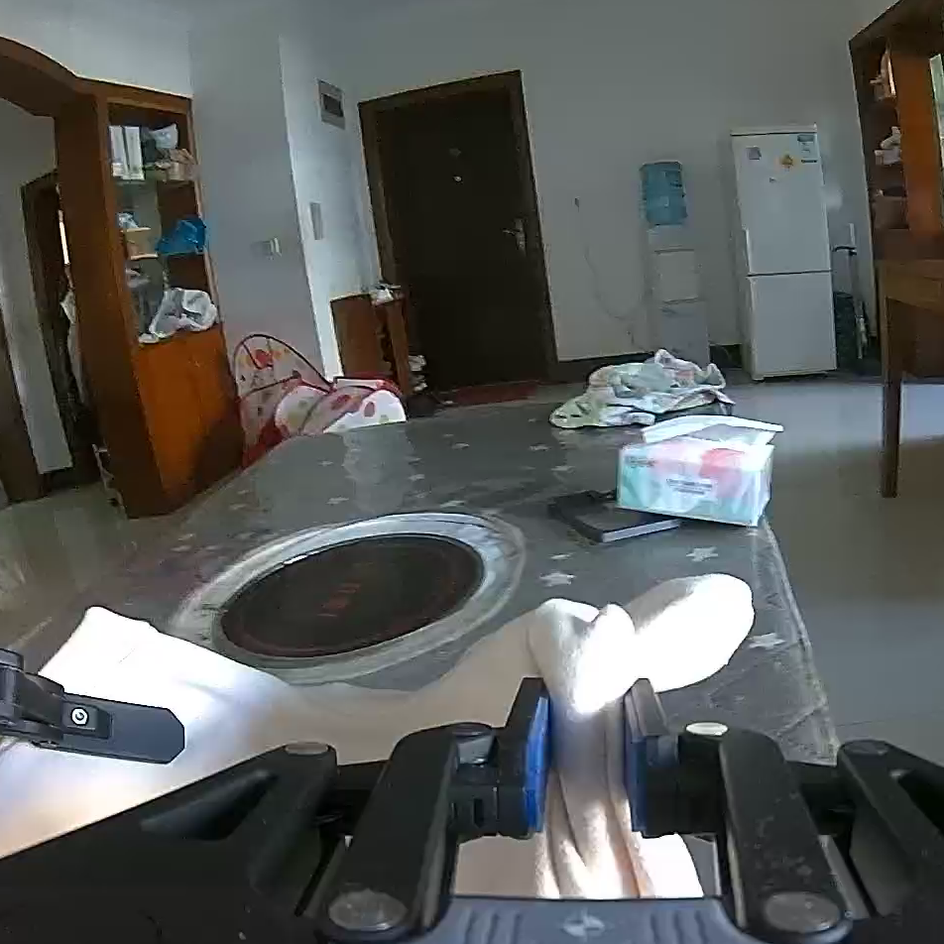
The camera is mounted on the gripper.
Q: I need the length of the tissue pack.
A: ~4.9in
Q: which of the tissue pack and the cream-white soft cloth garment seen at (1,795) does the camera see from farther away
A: the tissue pack
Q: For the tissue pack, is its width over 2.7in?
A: yes
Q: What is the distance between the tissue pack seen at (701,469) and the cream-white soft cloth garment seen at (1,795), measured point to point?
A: ~20.6in
